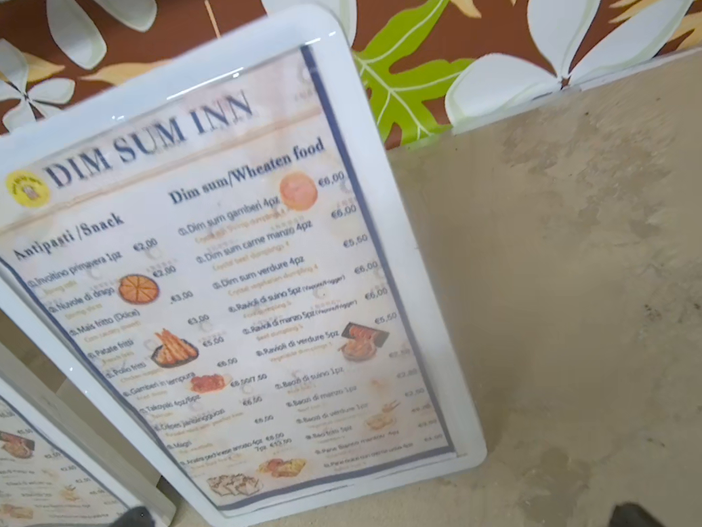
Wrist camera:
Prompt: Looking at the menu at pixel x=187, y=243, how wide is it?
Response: Approximately 0.141 m.

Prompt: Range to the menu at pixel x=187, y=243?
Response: Depth: 0.177 m.

